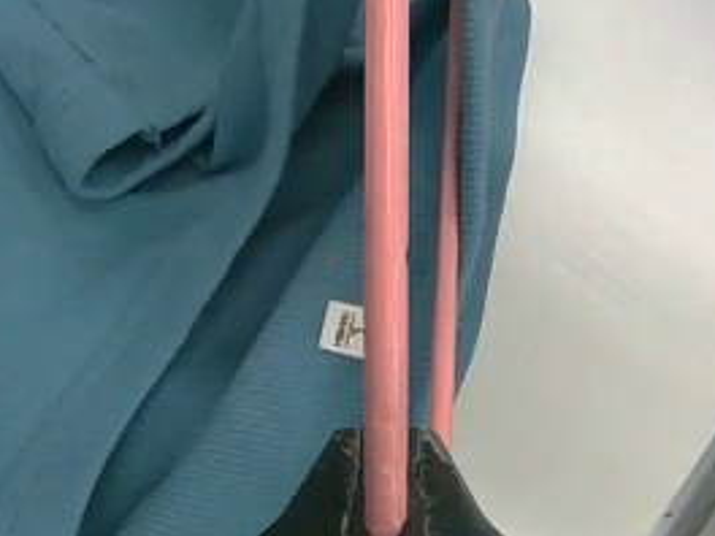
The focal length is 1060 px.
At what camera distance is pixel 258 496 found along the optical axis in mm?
225

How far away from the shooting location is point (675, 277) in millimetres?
325

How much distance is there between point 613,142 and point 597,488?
0.384 feet

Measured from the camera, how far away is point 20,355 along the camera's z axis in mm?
241

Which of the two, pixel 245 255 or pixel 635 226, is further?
pixel 635 226

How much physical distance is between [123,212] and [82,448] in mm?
61

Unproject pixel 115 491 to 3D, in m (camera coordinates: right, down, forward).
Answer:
(-0.053, 0.049, 0.231)

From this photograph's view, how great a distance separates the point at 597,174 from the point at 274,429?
15.7 cm

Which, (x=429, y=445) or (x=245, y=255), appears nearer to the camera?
(x=429, y=445)

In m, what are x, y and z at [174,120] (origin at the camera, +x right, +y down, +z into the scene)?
(-0.045, -0.036, 0.262)

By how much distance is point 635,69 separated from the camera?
36.0 centimetres

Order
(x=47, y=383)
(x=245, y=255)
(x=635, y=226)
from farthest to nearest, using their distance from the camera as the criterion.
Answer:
(x=635, y=226), (x=245, y=255), (x=47, y=383)

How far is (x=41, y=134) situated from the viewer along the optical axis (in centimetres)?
25.1

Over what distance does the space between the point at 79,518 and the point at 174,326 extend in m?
0.05

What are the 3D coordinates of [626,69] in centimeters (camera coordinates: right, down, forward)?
(9.1, -6.7, 35.9)

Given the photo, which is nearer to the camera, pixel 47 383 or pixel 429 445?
pixel 429 445

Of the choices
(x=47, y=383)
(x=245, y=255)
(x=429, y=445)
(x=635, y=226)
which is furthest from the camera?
(x=635, y=226)

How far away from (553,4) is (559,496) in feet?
0.57

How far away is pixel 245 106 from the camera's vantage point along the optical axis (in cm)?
25.3

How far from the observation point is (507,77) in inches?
13.03

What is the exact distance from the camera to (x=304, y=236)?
263 millimetres

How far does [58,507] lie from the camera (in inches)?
8.66

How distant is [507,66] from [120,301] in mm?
148
